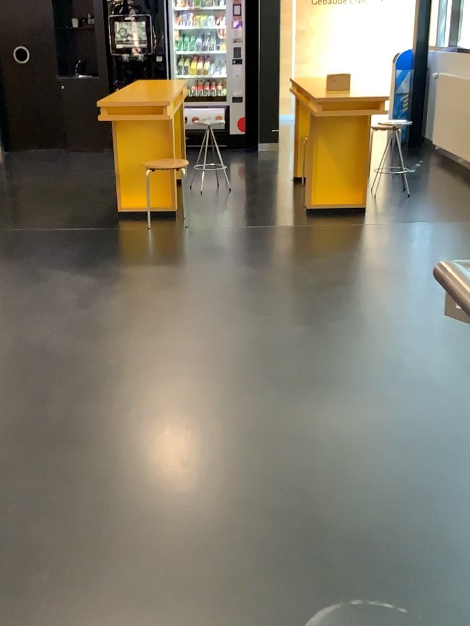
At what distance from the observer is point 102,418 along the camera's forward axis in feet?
9.34

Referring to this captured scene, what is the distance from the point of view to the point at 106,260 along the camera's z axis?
190 inches

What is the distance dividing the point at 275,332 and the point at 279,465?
1.21 metres

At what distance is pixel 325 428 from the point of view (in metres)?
2.77

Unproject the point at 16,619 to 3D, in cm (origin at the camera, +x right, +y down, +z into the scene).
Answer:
(-53, 75, 184)

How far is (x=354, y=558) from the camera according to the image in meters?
2.07

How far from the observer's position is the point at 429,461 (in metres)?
2.53

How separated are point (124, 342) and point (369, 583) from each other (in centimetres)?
189

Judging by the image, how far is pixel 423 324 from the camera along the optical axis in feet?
12.3

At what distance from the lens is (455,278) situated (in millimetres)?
1164

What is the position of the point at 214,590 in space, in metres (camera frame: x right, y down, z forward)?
(-0.05, 0.71, 1.94)

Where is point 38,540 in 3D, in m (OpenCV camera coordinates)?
(-0.56, 0.64, 2.14)

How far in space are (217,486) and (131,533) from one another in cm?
35

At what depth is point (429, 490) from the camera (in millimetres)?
2375

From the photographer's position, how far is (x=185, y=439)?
2.70m
